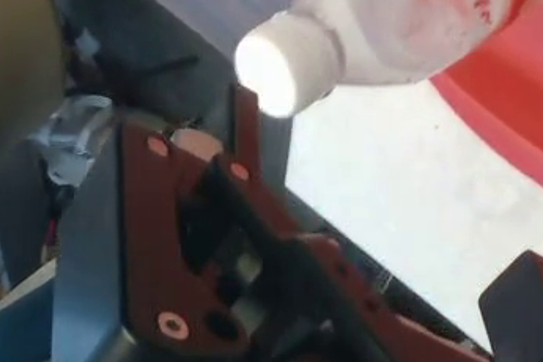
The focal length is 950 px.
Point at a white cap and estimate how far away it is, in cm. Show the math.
Position in the image: (288, 59)
Edge pixels: (266, 23), (314, 101)
Apparent size = sqrt((314 - 266)^2 + (101 - 23)^2) = 92 px
True size ≈ 3.0 cm
Distance from the camera = focal length * true size / apparent size = 950 * 3.0 / 92 = 31.0 cm
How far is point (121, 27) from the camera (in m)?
2.486
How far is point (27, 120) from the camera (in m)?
2.049
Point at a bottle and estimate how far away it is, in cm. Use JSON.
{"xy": [394, 3], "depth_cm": 33.5}
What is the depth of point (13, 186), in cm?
253.4
